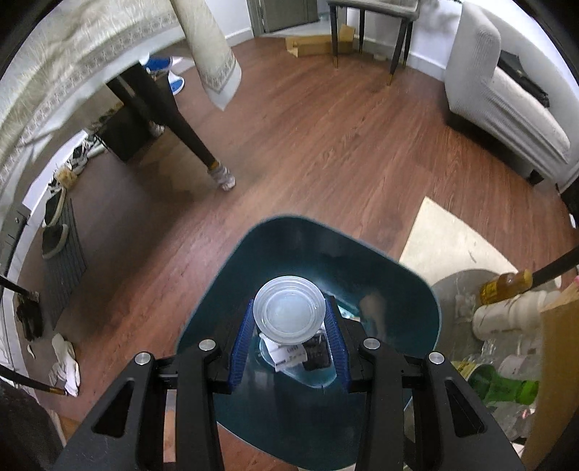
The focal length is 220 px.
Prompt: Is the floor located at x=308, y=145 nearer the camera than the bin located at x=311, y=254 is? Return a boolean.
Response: false

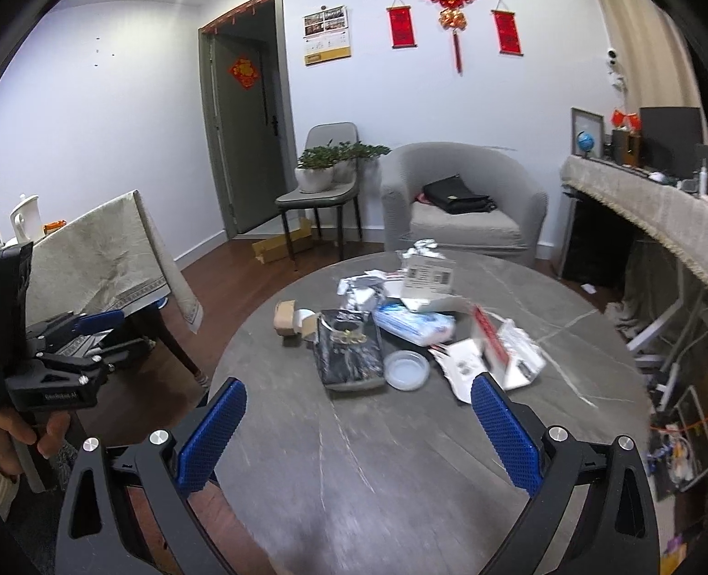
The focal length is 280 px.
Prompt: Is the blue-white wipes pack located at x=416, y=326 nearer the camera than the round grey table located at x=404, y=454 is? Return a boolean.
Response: false

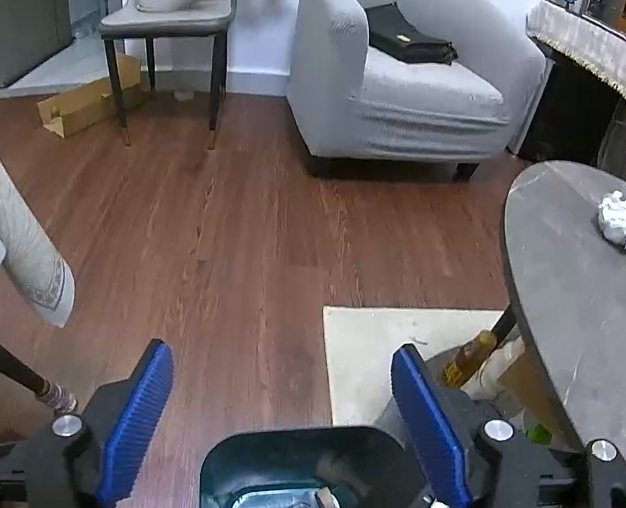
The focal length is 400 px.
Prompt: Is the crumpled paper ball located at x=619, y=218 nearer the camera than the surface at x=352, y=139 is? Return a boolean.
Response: true

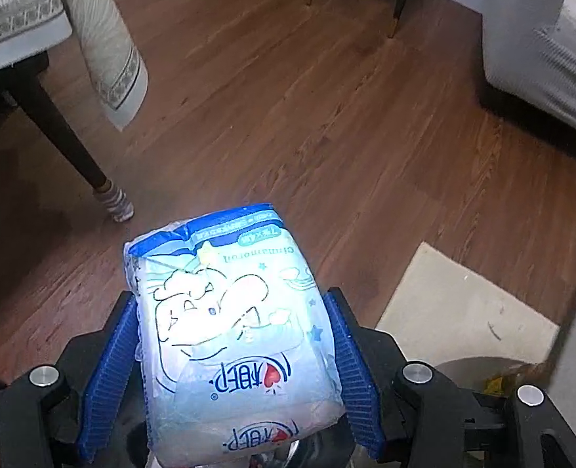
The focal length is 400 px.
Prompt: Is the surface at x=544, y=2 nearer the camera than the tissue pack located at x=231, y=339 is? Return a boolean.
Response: false

